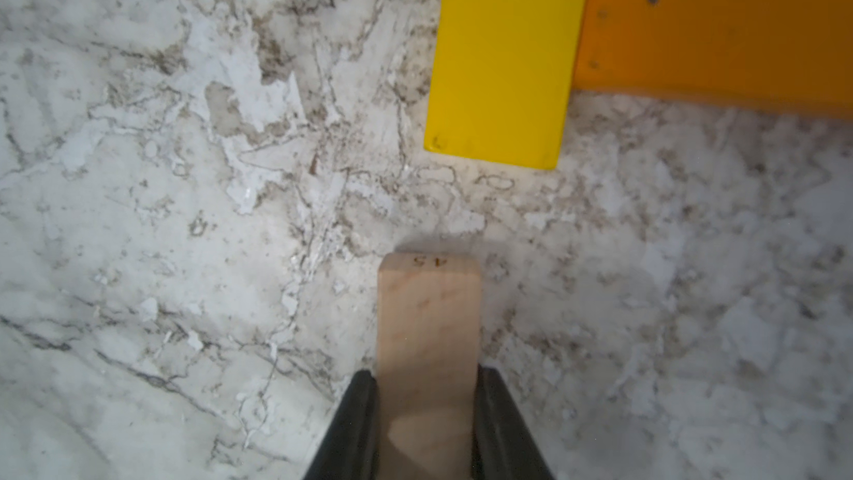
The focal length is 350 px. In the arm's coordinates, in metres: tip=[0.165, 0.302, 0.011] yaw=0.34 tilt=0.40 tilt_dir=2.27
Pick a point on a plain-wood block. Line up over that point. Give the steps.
Plain-wood block: pixel (427, 310)
Where the gripper would land: (418, 393)
Gap right in the picture: about 0.004 m
Gap up in the picture: about 0.026 m
Picture right, in the arm's axes = (cos(yaw), sin(yaw)) = (cos(0.34), sin(0.34)) = (0.943, 0.333)
Picture up, in the arm's axes = (-sin(yaw), cos(yaw)) = (-0.333, 0.943)
Move = gap right * picture right + gap up * picture up = 0.004 * (0.943, 0.333) + 0.026 * (-0.333, 0.943) = (-0.005, 0.026) m
Goal = tip + move = (0.165, 0.302) + (-0.005, 0.026) = (0.160, 0.328) m
Length of the move = sqrt((-0.005)^2 + 0.026^2) = 0.026 m
Lined up before moving (within 0.02 m)? 0.026 >= 0.02, so no
